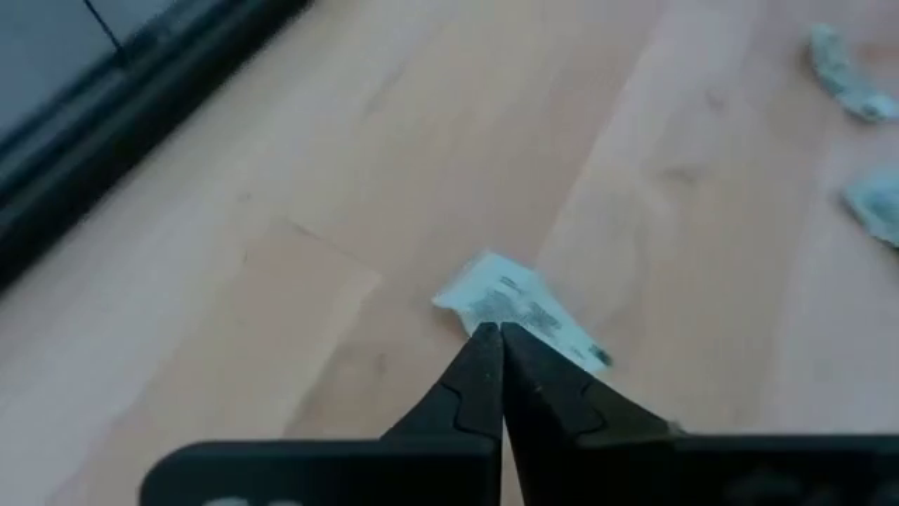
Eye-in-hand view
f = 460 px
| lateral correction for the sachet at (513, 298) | right |
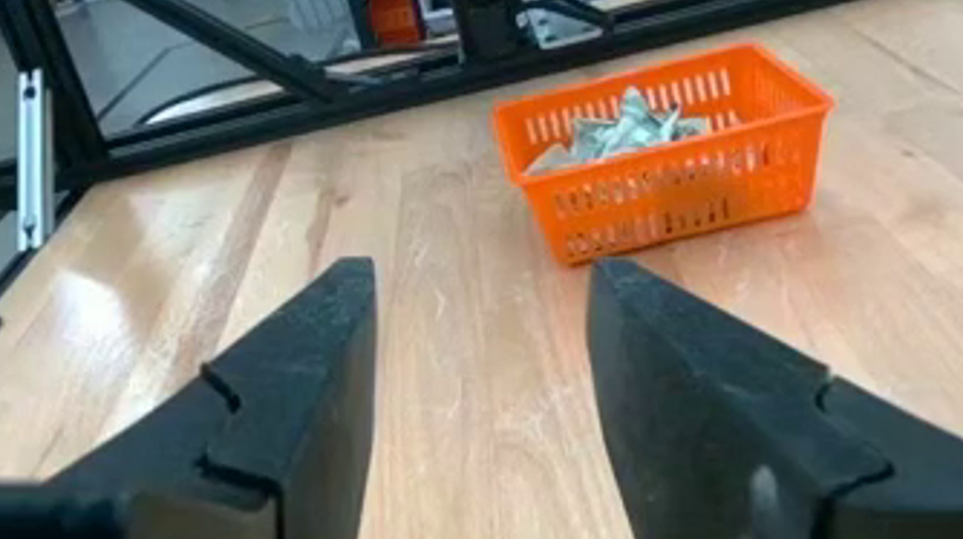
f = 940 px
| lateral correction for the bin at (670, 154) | right |
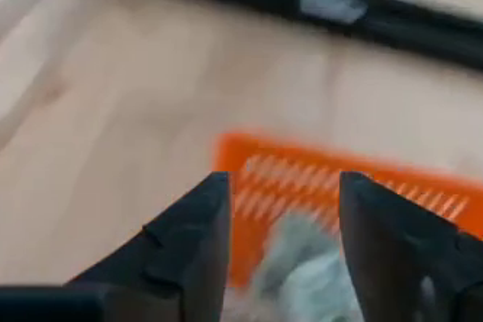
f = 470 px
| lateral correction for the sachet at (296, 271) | right |
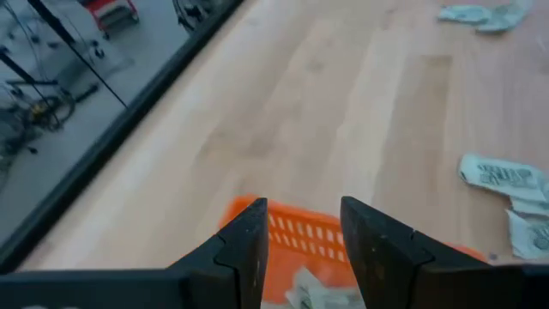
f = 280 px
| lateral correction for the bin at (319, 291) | right |
